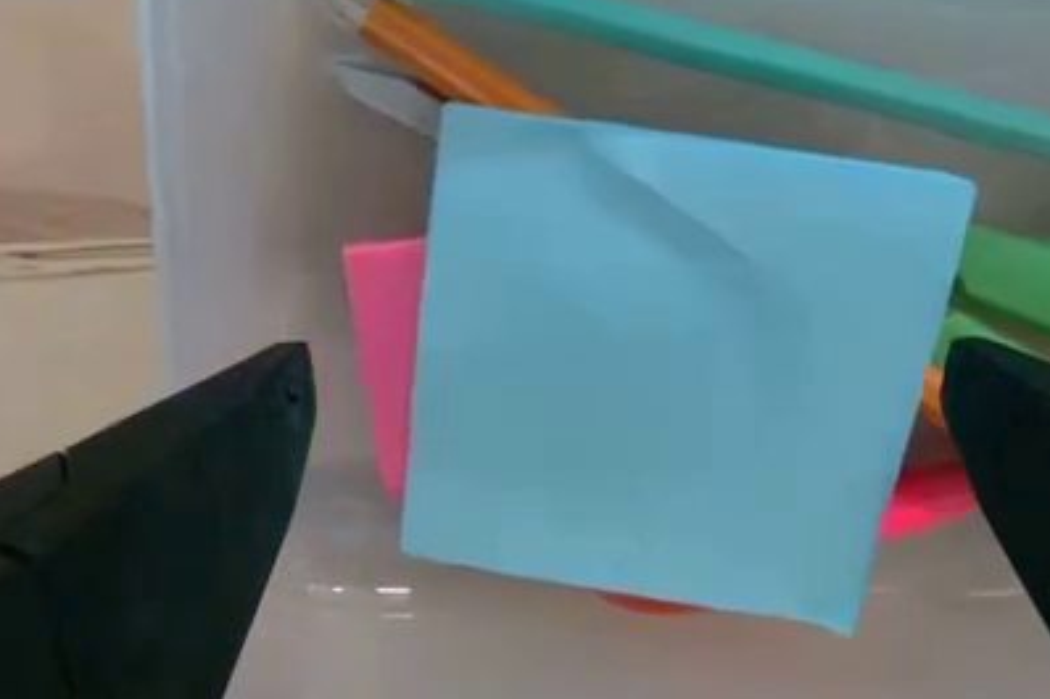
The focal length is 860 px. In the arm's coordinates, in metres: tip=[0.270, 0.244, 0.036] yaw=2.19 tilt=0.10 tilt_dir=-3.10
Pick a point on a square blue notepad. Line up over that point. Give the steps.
Square blue notepad: pixel (676, 360)
Spot straight below the gripper: (624, 324)
Error right in the picture ≈ 0.007 m
Error up in the picture ≈ -0.005 m
Picture right, in the arm's axes = (cos(yaw), sin(yaw)) = (cos(2.19), sin(2.19)) = (-0.580, 0.814)
Picture up, in the arm's axes = (-sin(yaw), cos(yaw)) = (-0.814, -0.580)
Move = error right × picture right + error up × picture up = 0.007 × (-0.580, 0.814) + (-0.005) × (-0.814, -0.580) = (0.000, 0.009) m
Target = tip + move = (0.270, 0.244) + (0.000, 0.009) = (0.270, 0.253) m
Distance to move = √(0.000² + 0.009²) = 0.009 m
Lined up before the move (within 0.02 m)? 0.009 < 0.02, so yes
